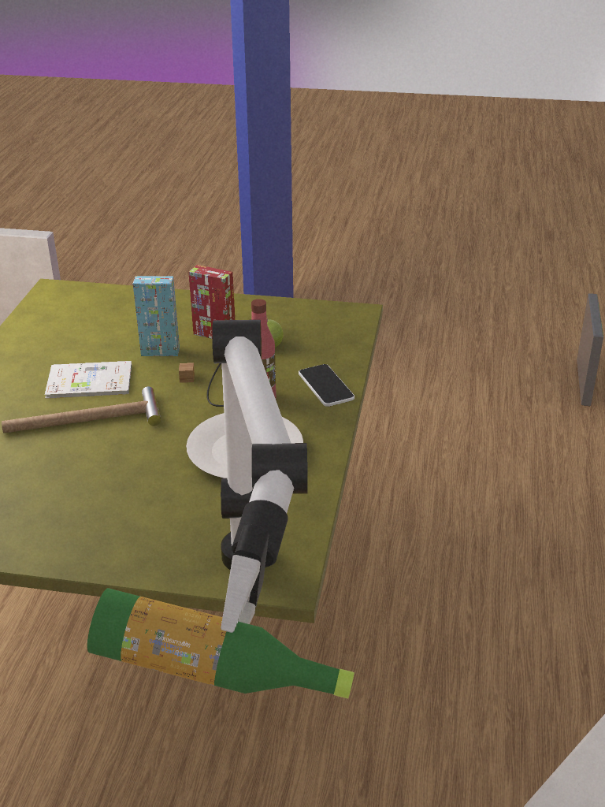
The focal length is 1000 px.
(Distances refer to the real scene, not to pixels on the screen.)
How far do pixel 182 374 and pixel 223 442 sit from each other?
0.250 meters

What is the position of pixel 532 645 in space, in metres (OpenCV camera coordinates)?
(0.571, 0.598, 2.481)

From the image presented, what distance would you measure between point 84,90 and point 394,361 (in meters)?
3.654

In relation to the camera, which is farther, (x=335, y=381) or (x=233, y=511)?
(x=335, y=381)

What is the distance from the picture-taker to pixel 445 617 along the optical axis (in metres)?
2.560

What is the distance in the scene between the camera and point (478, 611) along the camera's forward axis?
257.7cm

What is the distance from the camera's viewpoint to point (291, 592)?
5.456 feet

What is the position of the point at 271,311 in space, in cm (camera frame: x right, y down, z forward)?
(-7.6, -22.5, 245.5)

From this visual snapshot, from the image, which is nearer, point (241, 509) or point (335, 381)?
point (241, 509)

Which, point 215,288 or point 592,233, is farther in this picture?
point 592,233

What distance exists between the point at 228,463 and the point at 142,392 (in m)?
0.576

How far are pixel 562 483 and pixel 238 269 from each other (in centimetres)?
177.7

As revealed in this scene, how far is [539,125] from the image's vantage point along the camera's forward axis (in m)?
5.659

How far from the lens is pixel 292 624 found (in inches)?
100.13

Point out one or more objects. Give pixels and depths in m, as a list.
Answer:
- phone (326, 384): 2.167 m
- box (156, 316): 2.227 m

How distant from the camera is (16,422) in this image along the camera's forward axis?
6.666ft

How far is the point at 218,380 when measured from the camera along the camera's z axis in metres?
2.201

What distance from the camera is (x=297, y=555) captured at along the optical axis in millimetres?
1737
